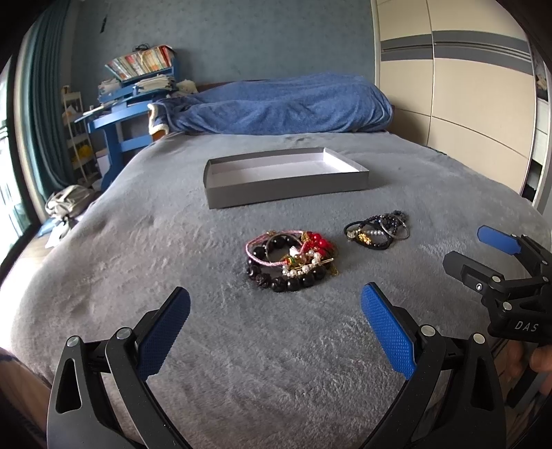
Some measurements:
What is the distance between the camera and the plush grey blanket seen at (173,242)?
9.9 inches
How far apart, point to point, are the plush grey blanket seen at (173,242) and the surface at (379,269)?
9.8 inches
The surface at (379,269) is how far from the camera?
7.9 inches
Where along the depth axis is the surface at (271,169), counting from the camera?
18.4 inches
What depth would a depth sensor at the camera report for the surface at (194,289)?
7.4 inches
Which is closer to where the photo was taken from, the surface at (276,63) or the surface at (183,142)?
The surface at (183,142)
